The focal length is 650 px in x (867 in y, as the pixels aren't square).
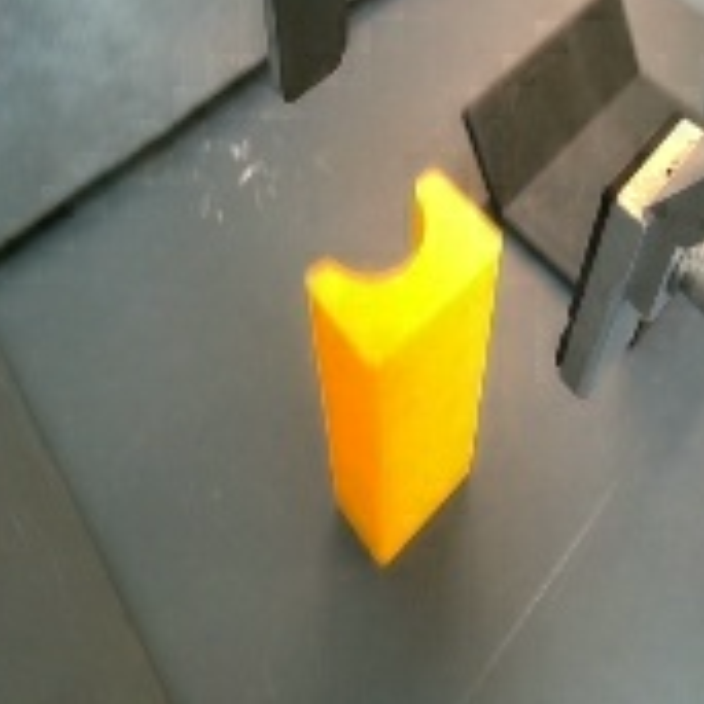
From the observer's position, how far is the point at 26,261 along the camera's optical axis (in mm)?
316

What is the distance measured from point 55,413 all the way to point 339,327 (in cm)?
16.7

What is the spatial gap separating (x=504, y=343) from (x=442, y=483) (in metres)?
0.07

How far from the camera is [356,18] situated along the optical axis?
1.276 ft

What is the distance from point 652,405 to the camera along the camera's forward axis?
0.26m

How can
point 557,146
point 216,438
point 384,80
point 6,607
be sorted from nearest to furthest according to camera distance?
point 6,607, point 216,438, point 557,146, point 384,80

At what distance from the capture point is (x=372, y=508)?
214 millimetres

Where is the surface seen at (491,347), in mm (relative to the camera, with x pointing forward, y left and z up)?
(279, -61, 1)

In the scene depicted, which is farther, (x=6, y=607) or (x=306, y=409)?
(x=306, y=409)

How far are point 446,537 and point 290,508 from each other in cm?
6.1

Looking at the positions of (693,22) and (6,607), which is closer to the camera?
(6,607)

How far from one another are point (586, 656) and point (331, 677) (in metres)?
0.09

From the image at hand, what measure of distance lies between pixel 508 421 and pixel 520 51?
190mm

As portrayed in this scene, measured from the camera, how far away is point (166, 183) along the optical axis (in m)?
0.33

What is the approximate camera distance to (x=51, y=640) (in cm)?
20.6

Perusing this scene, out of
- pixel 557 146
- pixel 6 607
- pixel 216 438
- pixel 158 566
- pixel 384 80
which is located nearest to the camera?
pixel 6 607

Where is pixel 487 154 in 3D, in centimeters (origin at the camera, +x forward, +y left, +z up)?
(29.8, -6.4, 7.0)

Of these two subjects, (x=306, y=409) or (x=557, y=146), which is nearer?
(x=306, y=409)

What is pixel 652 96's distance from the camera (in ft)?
1.10

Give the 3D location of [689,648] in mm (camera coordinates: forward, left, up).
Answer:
(220, -118, -78)

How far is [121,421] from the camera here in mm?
274

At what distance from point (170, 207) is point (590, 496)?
0.728 feet

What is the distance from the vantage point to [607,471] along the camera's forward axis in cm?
25.1
